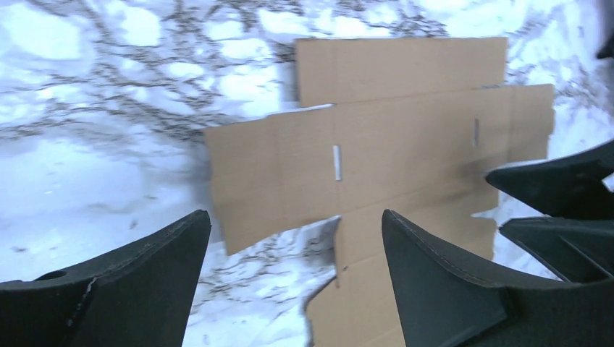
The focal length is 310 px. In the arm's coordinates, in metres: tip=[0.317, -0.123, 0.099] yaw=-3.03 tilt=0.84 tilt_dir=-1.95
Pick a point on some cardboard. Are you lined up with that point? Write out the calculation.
Cardboard: pixel (423, 128)
Spot straight below the gripper: (242, 187)
Offset right in the picture ≈ 0.175 m
Offset up in the picture ≈ 0.043 m
Picture right, in the arm's axes = (cos(yaw), sin(yaw)) = (cos(-3.03), sin(-3.03)) = (-0.994, -0.111)
Picture up, in the arm's axes = (-sin(yaw), cos(yaw)) = (0.111, -0.994)
Move = offset right × picture right + offset up × picture up = 0.175 × (-0.994, -0.111) + 0.043 × (0.111, -0.994) = (-0.169, -0.062) m
New position = tip + move = (0.317, -0.123) + (-0.169, -0.062) = (0.148, -0.185) m
Length of the move = √((-0.169)² + (-0.062)²) = 0.180 m
Lined up (within 0.02 m)? 0.180 ≥ 0.02, so no
